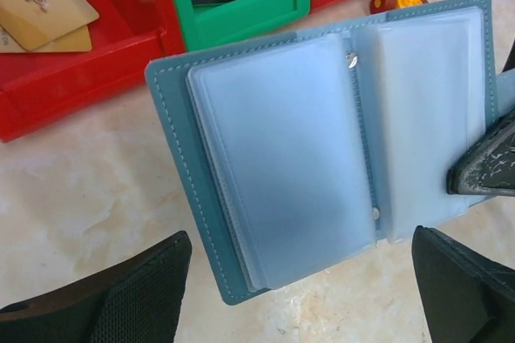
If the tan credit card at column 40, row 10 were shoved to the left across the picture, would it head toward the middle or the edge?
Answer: the edge
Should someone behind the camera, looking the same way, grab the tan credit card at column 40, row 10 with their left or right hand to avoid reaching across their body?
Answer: left
